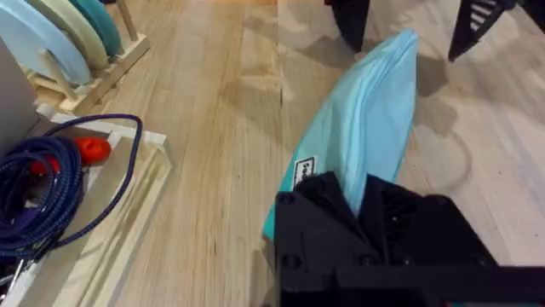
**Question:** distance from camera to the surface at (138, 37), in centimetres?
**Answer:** 35.2 cm.

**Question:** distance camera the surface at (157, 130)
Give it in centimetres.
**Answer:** 30.2 cm.

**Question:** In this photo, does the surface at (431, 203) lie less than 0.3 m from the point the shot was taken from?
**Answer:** Yes.

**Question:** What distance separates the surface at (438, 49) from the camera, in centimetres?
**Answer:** 40.2 cm.

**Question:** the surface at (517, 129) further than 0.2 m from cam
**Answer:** Yes.

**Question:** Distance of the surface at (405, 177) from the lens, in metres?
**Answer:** 0.287 m.

